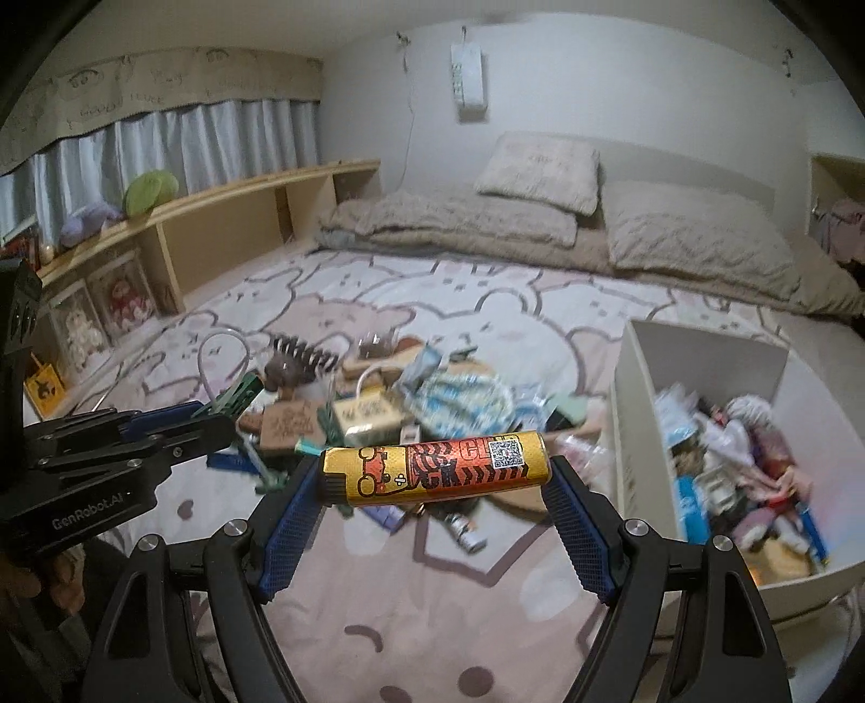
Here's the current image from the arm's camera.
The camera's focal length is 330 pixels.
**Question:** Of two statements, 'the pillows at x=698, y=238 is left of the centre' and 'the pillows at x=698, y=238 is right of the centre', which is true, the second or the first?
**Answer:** the second

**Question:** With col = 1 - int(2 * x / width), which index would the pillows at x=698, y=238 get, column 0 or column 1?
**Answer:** column 0

